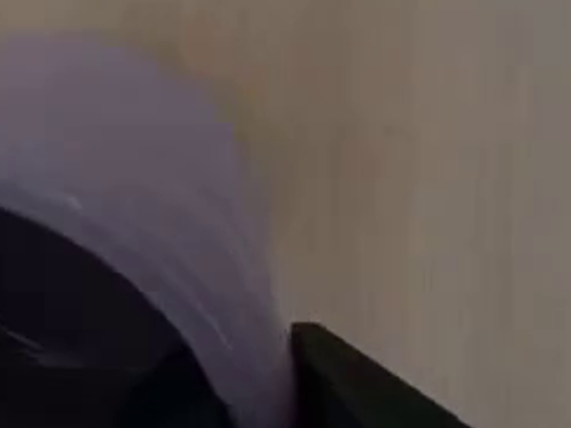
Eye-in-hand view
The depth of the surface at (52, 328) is 15 centimeters.
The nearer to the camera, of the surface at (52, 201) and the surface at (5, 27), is the surface at (52, 201).
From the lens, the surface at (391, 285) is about 18 centimeters away.
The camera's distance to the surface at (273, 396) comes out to 9 centimeters.
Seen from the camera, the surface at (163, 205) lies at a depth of 9 centimeters.
